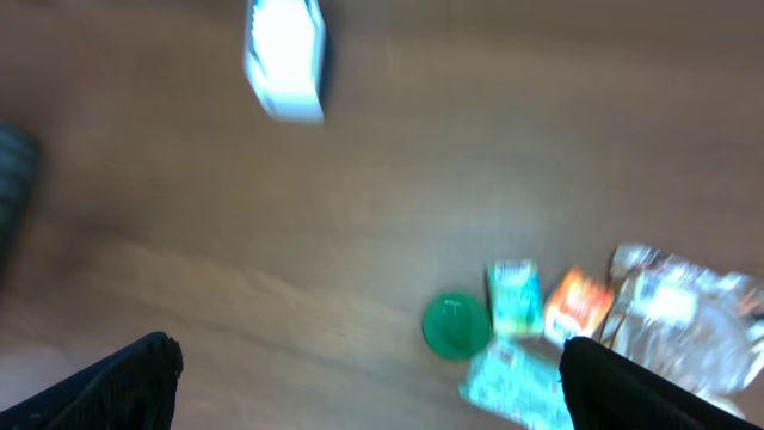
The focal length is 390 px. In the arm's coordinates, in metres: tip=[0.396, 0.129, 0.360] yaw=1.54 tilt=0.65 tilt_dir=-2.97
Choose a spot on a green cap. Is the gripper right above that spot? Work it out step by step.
Green cap: pixel (455, 318)
Spot straight below the gripper: (424, 309)
Offset right in the picture ≈ 0.028 m
Offset up in the picture ≈ -0.007 m
Picture right, in the arm's axes = (cos(yaw), sin(yaw)) = (cos(1.54), sin(1.54)) = (0.031, 1.000)
Picture up, in the arm's axes = (-sin(yaw), cos(yaw)) = (-1.000, 0.031)
Move = offset right * picture right + offset up * picture up = 0.028 * (0.031, 1.000) + (-0.007) * (-1.000, 0.031) = (0.008, 0.028) m
Goal = tip + move = (0.396, 0.129) + (0.008, 0.028) = (0.404, 0.157) m
Distance to move = sqrt(0.008^2 + 0.028^2) = 0.029 m
Lined up (within 0.02 m)? 0.029 >= 0.02, so no
